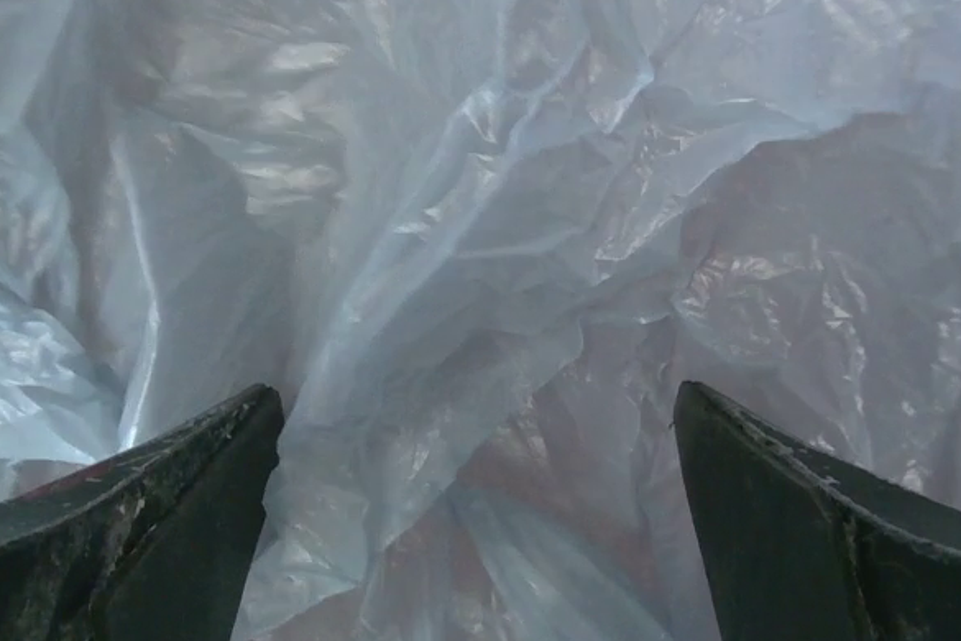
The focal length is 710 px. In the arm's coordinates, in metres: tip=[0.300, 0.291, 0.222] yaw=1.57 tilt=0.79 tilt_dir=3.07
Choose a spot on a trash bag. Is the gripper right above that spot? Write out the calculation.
Trash bag: at (764, 211)
Going straight down, the gripper lands at: (475, 388)
Gap right in the picture ≈ 0.067 m
Gap up in the picture ≈ 0.040 m
Picture right, in the arm's axes = (cos(yaw), sin(yaw)) = (cos(1.57), sin(1.57)) = (0.001, 1.000)
Picture up, in the arm's axes = (-sin(yaw), cos(yaw)) = (-1.000, 0.001)
Move = gap right × picture right + gap up × picture up = 0.067 × (0.001, 1.000) + 0.040 × (-1.000, 0.001) = (-0.040, 0.067) m
Goal = tip + move = (0.300, 0.291) + (-0.040, 0.067) = (0.260, 0.358) m
Distance to move = √((-0.040)² + 0.067²) = 0.078 m
Lined up (within 0.02 m)? 0.078 ≥ 0.02, so no
